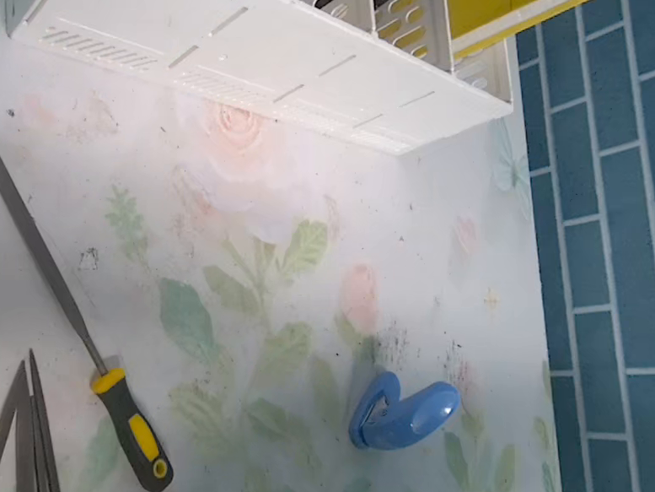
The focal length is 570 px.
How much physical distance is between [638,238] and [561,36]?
9.64 inches

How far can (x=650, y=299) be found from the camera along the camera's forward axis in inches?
27.81

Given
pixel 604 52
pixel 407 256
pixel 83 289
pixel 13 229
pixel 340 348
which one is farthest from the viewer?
pixel 604 52

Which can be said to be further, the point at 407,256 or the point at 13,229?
the point at 407,256

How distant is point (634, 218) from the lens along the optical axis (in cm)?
72.6

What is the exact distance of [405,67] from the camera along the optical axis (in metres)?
0.354

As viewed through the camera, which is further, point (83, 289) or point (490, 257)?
point (490, 257)

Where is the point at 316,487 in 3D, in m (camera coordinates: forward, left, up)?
(0.367, 0.009, -0.145)

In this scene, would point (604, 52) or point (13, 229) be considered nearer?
point (13, 229)

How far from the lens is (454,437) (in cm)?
51.2

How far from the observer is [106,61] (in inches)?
11.11

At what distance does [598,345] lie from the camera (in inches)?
28.63

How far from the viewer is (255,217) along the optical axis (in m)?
0.362

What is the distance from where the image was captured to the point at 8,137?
238 millimetres

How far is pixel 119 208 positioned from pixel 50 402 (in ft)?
0.324

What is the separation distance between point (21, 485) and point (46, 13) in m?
0.196

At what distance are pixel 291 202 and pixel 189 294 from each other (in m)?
0.110

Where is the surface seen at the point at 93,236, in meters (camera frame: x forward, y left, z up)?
(0.266, 0.117, 0.004)

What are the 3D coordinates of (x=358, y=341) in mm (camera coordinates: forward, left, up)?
(427, -18, -66)

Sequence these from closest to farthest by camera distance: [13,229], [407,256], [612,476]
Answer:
[13,229]
[407,256]
[612,476]

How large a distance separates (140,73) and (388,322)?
0.259 meters

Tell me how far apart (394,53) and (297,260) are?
13.0 cm

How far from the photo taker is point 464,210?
588mm
